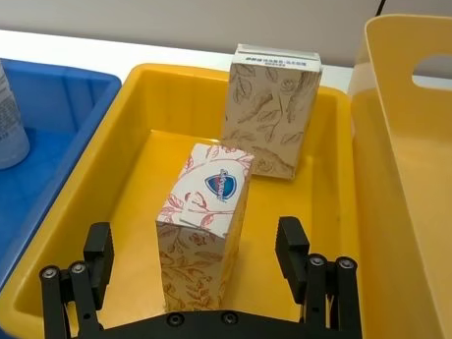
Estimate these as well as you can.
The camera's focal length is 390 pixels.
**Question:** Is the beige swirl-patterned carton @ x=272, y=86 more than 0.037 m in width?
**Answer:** Yes

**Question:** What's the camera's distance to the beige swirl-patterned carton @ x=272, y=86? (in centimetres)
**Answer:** Approx. 27.7 cm

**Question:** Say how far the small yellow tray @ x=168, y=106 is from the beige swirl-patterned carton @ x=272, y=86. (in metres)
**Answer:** Approx. 0.109 m

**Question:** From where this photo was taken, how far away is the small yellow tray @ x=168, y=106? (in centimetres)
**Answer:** Approx. 35.5 cm

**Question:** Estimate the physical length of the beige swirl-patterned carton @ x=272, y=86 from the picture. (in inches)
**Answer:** Approx. 4.0 in

